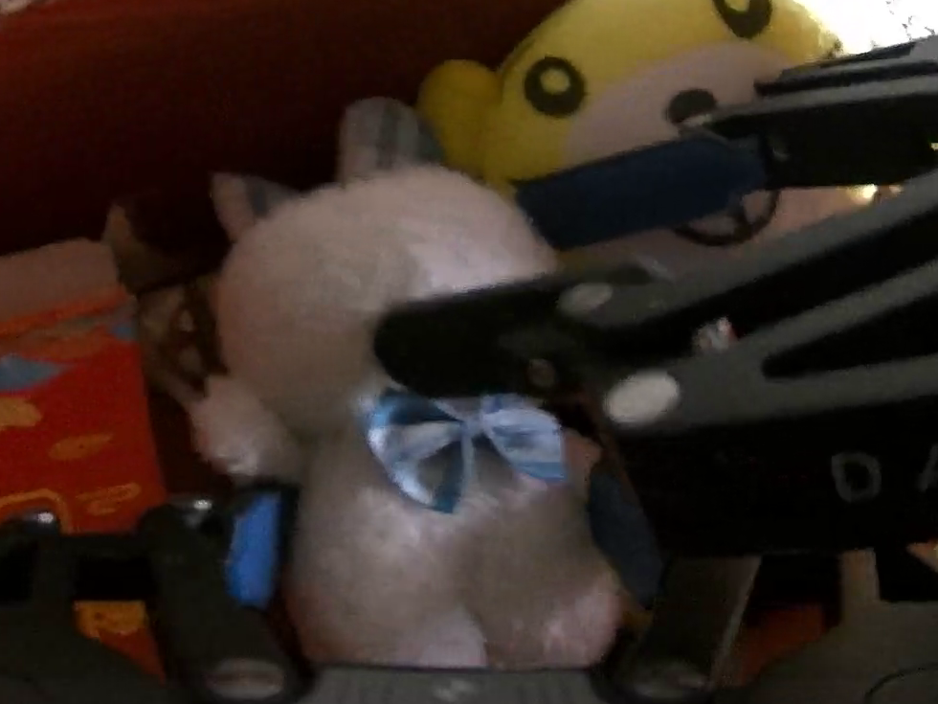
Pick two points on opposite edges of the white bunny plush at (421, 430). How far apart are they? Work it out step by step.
Real size ≈ 5.9 cm
Edges: (225, 471), (532, 407)
Size in the image = √((532 - 225)² + (471 - 407)²) = 314 px
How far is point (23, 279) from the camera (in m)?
0.187
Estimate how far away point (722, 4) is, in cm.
15.3
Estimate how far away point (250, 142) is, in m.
0.208
